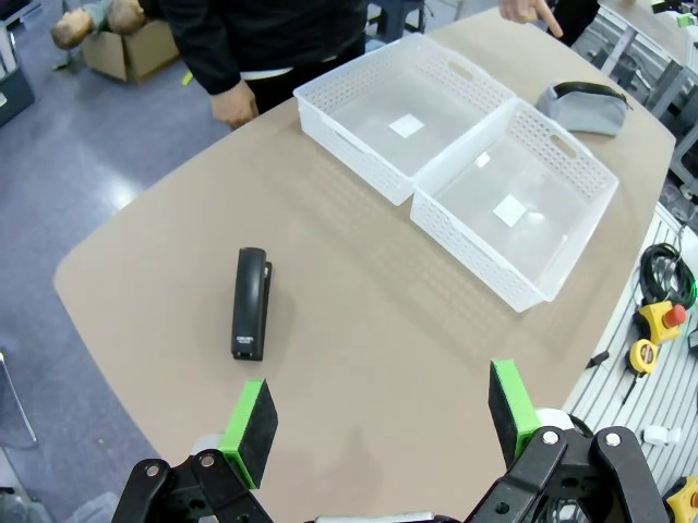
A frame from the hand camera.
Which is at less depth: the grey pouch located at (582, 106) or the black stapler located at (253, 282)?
That's the black stapler.
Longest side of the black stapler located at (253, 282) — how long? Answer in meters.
I make the black stapler located at (253, 282) about 0.116 meters.
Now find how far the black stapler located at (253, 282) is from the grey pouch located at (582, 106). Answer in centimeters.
Somewhere around 66.2 centimeters.
